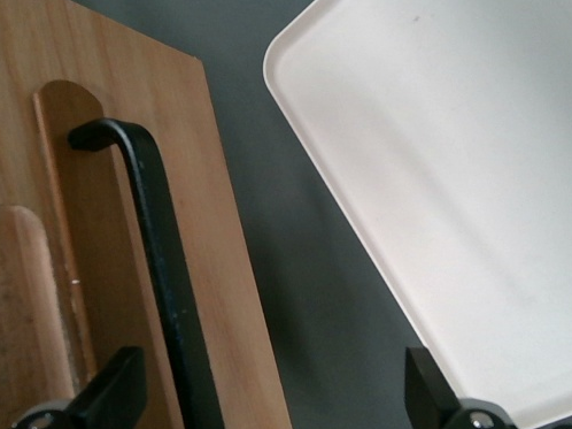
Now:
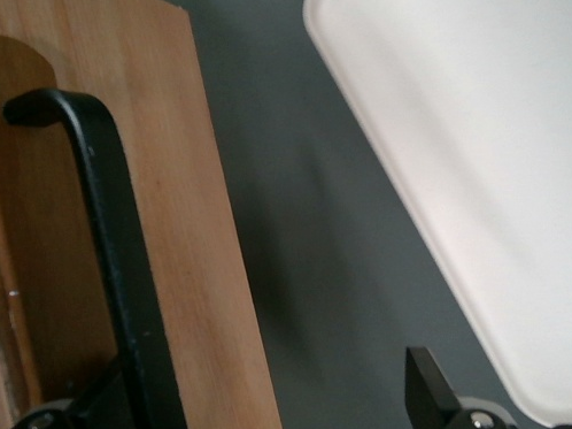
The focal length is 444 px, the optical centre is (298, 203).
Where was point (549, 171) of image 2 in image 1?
[475, 198]
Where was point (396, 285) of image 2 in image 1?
[355, 307]
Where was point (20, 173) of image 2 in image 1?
moved
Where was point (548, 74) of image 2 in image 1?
[466, 115]
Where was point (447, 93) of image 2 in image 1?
[385, 135]
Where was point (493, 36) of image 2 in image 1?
[419, 85]
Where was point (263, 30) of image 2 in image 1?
[230, 88]
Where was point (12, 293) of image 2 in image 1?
moved
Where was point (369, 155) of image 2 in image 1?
[324, 192]
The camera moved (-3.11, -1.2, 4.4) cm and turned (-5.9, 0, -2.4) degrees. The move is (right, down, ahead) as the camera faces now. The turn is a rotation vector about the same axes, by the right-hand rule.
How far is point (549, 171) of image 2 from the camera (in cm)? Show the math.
In image 1: (475, 198)
Lens distortion: small
Corrected for the turn = (475, 198) rotated by (5.9, 0, 2.4) degrees = (477, 160)
Disparity in x = 477 - 549 = -72 px
Pixels from centre = 477 - 298 = 179 px
Depth = (focal length · move right - pixels from centre · move ahead) / disparity = (444 · (-3.11) - 179 · 4.4) / (-72) = (-1380.84 - 787.6) / (-72) = -2168.44 / (-72) = 30.1 cm
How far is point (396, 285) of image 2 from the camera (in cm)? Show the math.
In image 1: (355, 307)
Lens distortion: small
Corrected for the turn = (355, 307) rotated by (5.9, 0, 2.4) degrees = (351, 262)
Disparity in x = 351 - 396 = -45 px
Pixels from centre = 351 - 298 = 53 px
Depth = (focal length · move right - pixels from centre · move ahead) / disparity = (444 · (-3.11) - 53 · 4.4) / (-45) = (-1380.84 - 233.2) / (-45) = -1614.04 / (-45) = 35.9 cm
